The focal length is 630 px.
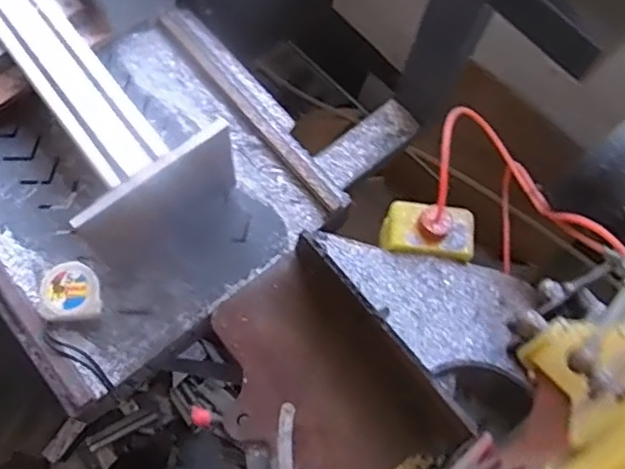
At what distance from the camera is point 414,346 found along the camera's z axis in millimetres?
695

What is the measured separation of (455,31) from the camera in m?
0.689

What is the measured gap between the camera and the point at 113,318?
726 mm

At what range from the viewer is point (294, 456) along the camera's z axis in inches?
26.90

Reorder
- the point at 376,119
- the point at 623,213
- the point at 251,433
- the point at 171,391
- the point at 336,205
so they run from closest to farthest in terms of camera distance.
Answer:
the point at 623,213
the point at 251,433
the point at 336,205
the point at 376,119
the point at 171,391

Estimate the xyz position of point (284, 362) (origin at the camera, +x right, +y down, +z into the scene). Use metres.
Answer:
(-0.032, 0.146, 0.714)

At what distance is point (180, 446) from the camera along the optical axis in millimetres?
1283

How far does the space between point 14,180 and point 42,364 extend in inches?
9.41

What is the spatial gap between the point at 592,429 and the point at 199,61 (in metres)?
0.682

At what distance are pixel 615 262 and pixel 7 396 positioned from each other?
94.2 centimetres

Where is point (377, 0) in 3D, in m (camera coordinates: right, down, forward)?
(0.121, -0.435, 1.177)

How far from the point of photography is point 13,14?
75.5 cm

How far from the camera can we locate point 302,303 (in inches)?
28.57

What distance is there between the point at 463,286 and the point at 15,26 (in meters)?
0.627

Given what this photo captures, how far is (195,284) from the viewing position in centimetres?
74.1

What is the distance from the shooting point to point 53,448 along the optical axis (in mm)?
1277

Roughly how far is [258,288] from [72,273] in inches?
8.48

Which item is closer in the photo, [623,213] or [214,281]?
[623,213]

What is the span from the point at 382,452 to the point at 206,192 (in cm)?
36.2

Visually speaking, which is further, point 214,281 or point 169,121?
point 169,121

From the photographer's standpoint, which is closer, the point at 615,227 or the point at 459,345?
the point at 615,227

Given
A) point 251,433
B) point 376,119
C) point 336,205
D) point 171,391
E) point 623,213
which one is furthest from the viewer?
point 171,391

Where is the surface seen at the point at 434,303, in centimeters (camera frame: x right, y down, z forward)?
(14.1, 8.0, 74.0)
